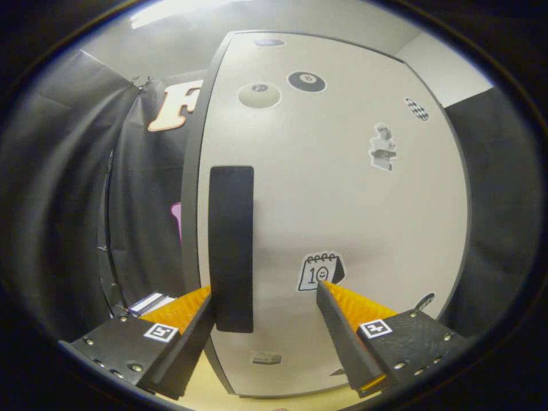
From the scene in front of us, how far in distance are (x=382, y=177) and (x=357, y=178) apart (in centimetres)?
3.0

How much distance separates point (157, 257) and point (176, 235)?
0.448ft

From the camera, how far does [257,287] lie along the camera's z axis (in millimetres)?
149

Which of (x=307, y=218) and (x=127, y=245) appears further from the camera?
(x=127, y=245)

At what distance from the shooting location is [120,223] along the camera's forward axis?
0.567 m

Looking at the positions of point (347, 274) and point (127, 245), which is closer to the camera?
point (347, 274)

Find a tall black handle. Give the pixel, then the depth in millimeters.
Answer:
(232, 245), 114 millimeters

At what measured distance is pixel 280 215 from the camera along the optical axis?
0.153 m

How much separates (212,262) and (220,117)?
14.9 cm

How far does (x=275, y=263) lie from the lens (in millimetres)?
151

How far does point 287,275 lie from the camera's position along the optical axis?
15.1cm

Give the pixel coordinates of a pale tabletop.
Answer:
(209, 394)

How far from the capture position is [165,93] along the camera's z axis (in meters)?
0.620

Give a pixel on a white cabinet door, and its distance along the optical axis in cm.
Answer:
[345, 200], 15.7 cm

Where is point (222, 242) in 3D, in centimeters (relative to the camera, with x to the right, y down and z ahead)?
(-3.3, 2.7, 11.4)

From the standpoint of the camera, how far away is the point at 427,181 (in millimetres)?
164

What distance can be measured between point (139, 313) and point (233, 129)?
1.795 feet

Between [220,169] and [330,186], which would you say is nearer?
[220,169]

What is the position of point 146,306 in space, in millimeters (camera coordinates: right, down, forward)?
(-369, 331, 371)

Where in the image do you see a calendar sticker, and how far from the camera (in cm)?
(321, 272), 15.3 cm

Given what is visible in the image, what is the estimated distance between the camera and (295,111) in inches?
6.32
